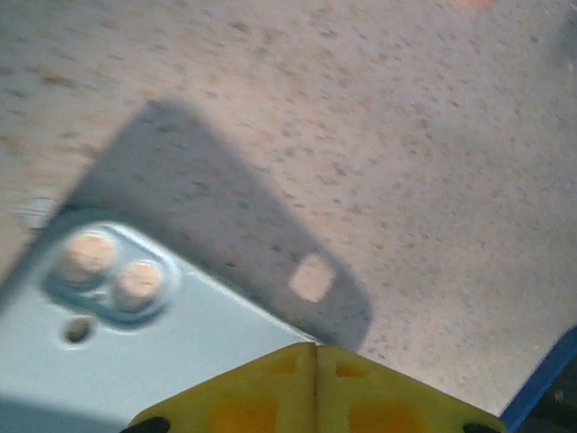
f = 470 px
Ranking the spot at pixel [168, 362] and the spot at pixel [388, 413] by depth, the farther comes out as the spot at pixel [168, 362].
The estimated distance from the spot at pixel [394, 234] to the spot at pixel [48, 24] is 165 mm.
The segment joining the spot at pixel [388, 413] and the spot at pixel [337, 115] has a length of 128 mm.
